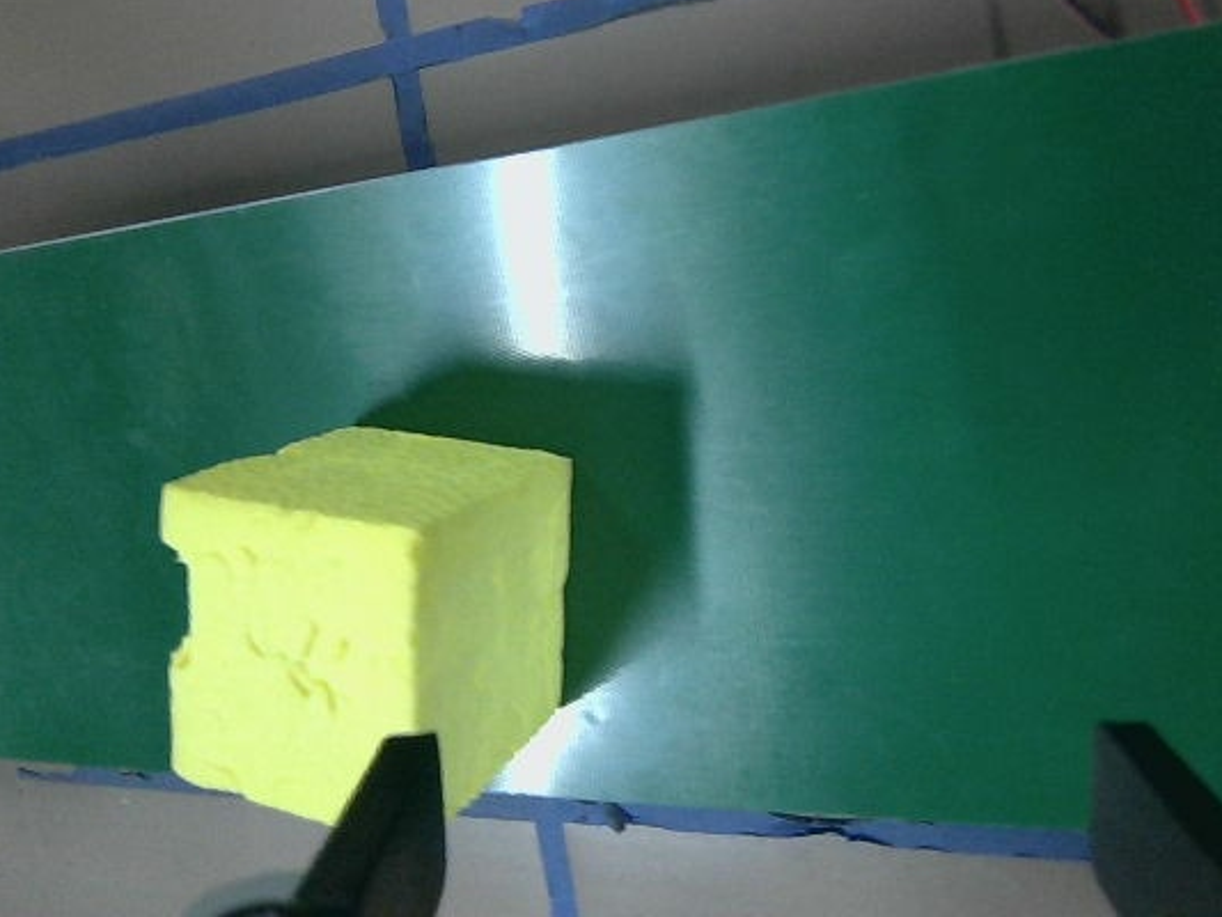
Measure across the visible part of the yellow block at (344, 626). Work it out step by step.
Real span ≈ 7.7 cm
Edge pixels: (189, 626), (562, 626)
Span in pixels = 562 - 189 = 373 px
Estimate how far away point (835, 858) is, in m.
0.32
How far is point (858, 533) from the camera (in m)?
0.22
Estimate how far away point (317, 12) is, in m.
0.32
